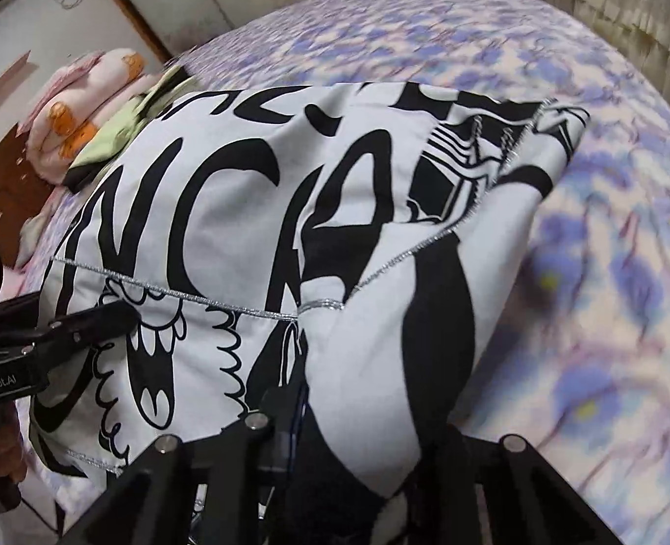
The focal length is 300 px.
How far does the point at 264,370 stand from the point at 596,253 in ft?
0.652

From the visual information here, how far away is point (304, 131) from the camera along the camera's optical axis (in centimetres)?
14.9

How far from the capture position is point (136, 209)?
151 millimetres

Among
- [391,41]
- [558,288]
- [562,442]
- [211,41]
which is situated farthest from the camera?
[211,41]

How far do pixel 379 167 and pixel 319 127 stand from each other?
0.047 meters

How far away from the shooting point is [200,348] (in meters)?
0.125

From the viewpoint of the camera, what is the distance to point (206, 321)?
126mm

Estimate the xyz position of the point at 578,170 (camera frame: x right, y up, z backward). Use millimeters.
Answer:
(178, 78, -157)

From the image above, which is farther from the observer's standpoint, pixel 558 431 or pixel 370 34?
pixel 370 34

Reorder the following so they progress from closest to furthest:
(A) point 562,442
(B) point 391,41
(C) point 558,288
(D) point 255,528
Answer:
(D) point 255,528 → (A) point 562,442 → (C) point 558,288 → (B) point 391,41

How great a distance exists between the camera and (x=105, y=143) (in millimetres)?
400

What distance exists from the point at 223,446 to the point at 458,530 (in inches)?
2.32

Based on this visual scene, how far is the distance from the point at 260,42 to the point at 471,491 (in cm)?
94.6

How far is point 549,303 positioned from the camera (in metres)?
0.138

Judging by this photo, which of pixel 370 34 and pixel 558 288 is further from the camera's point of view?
pixel 370 34

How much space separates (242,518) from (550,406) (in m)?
0.151

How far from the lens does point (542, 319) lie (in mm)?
137

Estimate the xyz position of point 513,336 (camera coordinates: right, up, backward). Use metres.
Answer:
(0.097, -0.034, -0.140)

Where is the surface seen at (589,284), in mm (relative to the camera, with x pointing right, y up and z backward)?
(149, -5, -129)

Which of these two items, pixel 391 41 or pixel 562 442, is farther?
pixel 391 41

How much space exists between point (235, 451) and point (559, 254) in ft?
0.623

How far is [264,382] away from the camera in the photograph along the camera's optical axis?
0.119 metres

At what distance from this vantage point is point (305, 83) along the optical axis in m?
0.342
